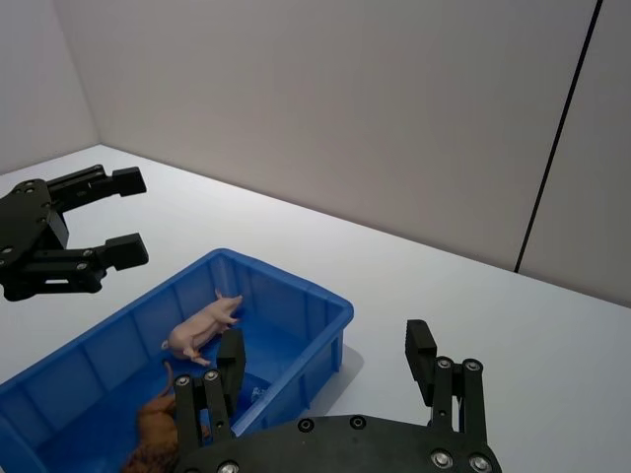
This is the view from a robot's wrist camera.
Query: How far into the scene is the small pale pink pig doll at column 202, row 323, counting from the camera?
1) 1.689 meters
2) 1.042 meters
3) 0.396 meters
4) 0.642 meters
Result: 3)
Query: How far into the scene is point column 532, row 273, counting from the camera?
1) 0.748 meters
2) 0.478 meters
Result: 2)
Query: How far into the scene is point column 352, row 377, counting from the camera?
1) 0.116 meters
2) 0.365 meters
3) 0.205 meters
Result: 2)
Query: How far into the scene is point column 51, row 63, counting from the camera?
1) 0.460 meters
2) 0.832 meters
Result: 2)
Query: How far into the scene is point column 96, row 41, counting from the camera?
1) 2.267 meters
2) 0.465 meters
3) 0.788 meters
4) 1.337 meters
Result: 3)
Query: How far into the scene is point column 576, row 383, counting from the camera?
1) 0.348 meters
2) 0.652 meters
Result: 1)
